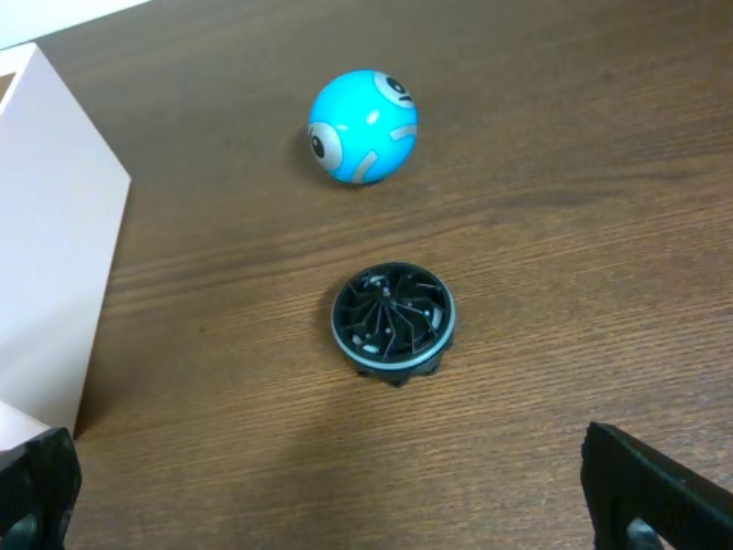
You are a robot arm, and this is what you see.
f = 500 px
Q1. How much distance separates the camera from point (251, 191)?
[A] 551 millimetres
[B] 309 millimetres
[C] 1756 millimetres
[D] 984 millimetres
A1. [B]

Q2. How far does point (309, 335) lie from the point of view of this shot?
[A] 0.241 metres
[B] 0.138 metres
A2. [A]

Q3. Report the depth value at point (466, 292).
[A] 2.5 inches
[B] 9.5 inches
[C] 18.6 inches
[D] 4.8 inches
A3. [B]

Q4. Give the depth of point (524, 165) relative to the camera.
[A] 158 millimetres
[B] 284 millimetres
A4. [B]

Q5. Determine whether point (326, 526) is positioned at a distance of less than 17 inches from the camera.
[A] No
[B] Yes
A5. [B]

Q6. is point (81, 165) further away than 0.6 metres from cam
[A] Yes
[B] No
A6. [B]

